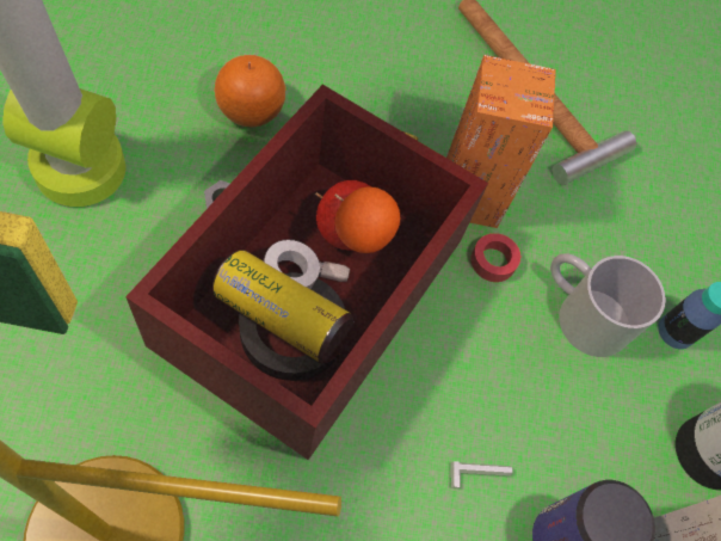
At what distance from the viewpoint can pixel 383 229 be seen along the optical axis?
708 millimetres

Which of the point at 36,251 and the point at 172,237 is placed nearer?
the point at 36,251

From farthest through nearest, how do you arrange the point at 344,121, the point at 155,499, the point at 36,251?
1. the point at 344,121
2. the point at 155,499
3. the point at 36,251

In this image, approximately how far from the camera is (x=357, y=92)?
929mm

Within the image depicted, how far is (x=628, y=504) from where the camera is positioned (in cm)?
61.2

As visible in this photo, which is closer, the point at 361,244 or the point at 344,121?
the point at 361,244

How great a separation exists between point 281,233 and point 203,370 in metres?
0.199

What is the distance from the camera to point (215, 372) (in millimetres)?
666

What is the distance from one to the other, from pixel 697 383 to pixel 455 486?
0.296 meters

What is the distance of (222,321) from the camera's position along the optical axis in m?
0.771

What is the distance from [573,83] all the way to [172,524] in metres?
0.717

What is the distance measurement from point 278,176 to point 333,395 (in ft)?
0.848

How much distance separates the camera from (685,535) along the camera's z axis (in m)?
0.627

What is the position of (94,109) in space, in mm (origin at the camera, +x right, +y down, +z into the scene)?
(-258, -157, 729)

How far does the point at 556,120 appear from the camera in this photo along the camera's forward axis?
3.025 ft

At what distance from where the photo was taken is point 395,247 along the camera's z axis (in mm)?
833

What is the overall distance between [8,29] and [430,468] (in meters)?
0.534

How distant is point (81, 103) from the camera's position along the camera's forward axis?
72.4 centimetres

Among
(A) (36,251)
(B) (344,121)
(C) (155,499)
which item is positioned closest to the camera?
(A) (36,251)

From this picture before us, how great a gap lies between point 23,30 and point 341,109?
30.2 centimetres

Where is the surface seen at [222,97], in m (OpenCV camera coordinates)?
(-0.154, -0.193, 0.837)

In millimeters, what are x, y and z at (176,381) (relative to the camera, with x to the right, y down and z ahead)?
(-182, 110, 741)
